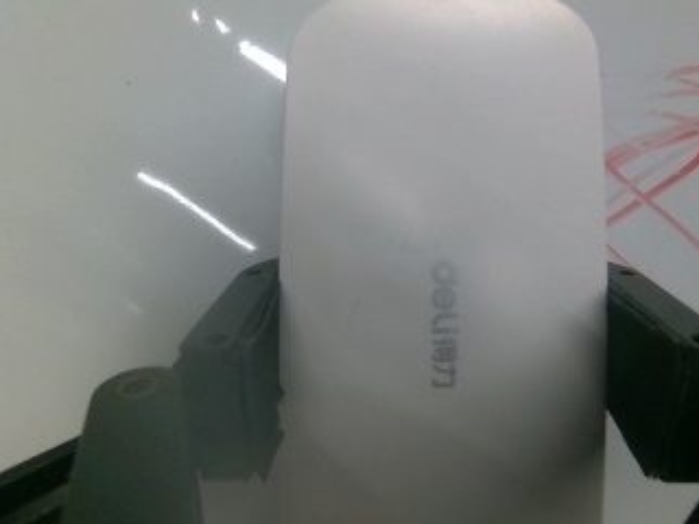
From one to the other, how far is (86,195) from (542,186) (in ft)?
0.396

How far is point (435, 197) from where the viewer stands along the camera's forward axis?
82mm

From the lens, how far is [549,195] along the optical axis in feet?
0.264

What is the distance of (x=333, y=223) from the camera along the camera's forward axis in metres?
0.084

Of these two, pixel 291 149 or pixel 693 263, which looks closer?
pixel 291 149

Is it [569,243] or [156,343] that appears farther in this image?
[156,343]

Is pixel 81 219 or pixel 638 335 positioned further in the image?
pixel 81 219

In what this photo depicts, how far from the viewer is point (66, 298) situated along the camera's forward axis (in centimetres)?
13.7

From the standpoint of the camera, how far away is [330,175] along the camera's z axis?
8.5 centimetres

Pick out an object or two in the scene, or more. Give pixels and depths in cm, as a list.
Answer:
- eraser [442,271]: 8.1 cm

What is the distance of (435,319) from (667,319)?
3.6 centimetres

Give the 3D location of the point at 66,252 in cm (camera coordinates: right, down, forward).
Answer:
(-7.8, -0.3, 13.8)

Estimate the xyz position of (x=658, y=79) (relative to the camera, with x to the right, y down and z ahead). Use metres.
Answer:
(0.081, -0.048, 0.117)

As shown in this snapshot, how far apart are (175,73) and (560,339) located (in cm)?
12.1

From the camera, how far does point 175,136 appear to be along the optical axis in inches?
5.35

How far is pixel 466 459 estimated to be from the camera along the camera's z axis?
0.269ft

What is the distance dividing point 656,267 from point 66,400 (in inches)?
6.32

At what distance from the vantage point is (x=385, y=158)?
0.083 meters
